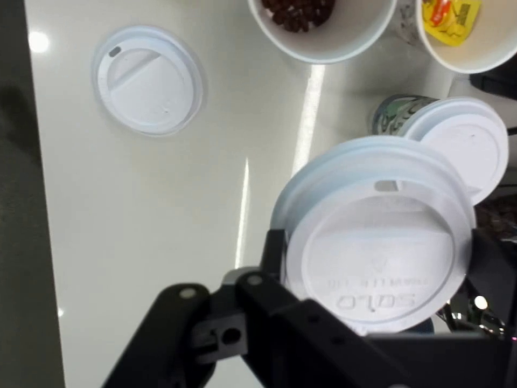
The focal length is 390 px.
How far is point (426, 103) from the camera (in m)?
0.31
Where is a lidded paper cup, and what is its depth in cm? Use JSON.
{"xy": [468, 143], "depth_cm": 29.0}
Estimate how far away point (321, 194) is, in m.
0.15
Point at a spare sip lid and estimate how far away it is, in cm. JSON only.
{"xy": [148, 83], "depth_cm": 32.5}
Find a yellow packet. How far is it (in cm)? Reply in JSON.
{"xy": [458, 22], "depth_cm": 32.8}
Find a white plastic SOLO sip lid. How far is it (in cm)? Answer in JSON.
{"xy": [379, 254], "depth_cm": 15.8}
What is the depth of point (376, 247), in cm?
15.7
